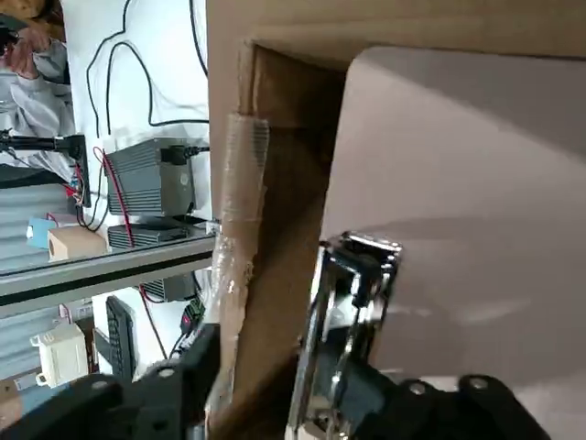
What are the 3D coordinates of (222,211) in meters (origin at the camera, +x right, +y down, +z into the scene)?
(-0.033, -0.006, 0.163)

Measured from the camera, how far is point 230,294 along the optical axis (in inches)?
6.83

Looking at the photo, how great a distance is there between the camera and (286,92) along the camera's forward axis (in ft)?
0.56

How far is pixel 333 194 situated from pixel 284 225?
0.162 feet

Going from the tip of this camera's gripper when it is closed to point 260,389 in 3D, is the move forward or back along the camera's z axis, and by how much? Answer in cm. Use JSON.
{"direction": "forward", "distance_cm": 6.1}

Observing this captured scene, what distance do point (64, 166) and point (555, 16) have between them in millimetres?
1803

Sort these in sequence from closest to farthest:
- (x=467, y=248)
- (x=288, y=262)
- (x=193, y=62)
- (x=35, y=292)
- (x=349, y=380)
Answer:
(x=349, y=380) < (x=467, y=248) < (x=288, y=262) < (x=35, y=292) < (x=193, y=62)

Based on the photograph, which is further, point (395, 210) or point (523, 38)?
point (395, 210)

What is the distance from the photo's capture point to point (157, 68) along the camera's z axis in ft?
2.02

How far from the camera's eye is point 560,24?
0.10 metres

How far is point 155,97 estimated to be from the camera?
2.088 feet

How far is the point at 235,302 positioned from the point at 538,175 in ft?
0.45

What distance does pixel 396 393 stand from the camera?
0.331 ft

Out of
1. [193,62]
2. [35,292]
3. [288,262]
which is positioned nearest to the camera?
[288,262]

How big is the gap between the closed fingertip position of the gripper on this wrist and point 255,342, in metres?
0.05

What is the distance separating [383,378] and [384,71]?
0.11 m

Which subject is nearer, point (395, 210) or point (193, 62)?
point (395, 210)

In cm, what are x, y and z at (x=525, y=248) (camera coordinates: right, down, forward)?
(7.5, 0.8, 11.5)

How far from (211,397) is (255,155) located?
12.6cm

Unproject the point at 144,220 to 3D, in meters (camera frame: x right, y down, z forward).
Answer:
(-0.285, -0.009, 0.671)

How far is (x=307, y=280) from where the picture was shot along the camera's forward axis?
0.23m

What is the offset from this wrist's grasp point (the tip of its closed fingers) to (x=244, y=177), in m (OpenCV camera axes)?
(-0.014, -0.072, 0.004)

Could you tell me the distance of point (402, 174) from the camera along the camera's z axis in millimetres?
136

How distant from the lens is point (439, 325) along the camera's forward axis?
0.451ft

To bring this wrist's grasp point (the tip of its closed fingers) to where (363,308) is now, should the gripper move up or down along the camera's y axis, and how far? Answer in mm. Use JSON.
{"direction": "up", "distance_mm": 21}

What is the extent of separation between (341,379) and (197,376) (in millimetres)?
48

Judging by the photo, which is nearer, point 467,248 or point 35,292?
point 467,248
